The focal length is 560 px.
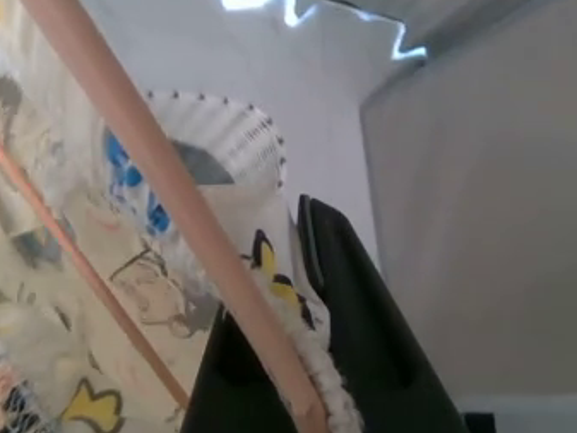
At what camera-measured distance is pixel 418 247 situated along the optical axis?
4.341 ft

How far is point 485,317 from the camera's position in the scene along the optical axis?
3.819 ft

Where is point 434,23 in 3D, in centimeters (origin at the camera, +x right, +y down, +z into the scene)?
(41.0, -54.8, 161.3)

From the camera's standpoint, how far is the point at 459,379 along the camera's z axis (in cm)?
119.6

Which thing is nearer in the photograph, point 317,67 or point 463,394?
point 463,394

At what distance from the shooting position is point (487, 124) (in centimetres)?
121.1

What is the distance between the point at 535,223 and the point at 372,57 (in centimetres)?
73.1

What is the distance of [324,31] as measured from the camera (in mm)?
1548

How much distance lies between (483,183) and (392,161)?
0.27 metres

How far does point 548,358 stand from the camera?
1052 mm

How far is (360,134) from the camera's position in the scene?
1518 mm

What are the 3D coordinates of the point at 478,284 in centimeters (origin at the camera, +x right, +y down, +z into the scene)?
(39.6, 14.5, 118.7)

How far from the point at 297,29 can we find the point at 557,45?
65.8 cm

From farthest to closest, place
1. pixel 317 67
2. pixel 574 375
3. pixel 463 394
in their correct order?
1. pixel 317 67
2. pixel 463 394
3. pixel 574 375

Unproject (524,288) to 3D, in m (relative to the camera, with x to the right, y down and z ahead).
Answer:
(0.457, 0.141, 1.103)

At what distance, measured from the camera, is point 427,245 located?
130.5 cm

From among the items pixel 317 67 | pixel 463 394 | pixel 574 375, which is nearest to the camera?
pixel 574 375

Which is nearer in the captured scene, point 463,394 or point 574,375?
point 574,375

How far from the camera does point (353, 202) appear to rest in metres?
1.45

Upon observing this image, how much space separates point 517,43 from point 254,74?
59.9 cm

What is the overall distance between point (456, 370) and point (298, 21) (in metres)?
0.97

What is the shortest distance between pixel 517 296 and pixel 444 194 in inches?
11.21

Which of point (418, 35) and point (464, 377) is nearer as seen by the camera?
point (464, 377)
